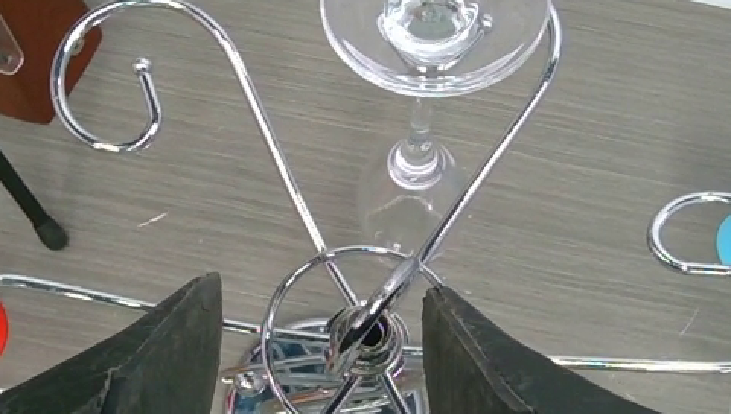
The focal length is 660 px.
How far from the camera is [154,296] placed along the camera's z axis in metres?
0.501

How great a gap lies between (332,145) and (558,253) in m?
0.207

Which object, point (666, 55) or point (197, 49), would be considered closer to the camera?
point (197, 49)

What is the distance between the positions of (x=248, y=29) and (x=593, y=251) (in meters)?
0.356

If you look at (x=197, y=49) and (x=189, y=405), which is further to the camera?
(x=197, y=49)

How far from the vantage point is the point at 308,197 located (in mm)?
543

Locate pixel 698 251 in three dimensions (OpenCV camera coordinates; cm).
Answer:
(27.5, 3.8, 55.8)

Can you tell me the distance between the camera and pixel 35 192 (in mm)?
522

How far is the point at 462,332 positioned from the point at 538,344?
0.432m

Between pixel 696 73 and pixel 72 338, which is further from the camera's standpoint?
pixel 696 73

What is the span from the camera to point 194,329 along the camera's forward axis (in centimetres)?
11.7

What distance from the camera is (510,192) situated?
0.562 metres

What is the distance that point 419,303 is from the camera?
518 mm

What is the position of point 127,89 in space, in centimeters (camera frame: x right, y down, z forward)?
(-20.8, -10.3, 56.4)

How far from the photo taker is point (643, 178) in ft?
1.897

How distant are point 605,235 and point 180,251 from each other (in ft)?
1.142

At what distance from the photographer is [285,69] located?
585mm
